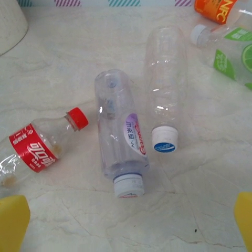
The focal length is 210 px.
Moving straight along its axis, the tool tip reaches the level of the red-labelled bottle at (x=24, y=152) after 5.4 inches.
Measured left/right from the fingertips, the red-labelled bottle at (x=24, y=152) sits 4.9 inches left.
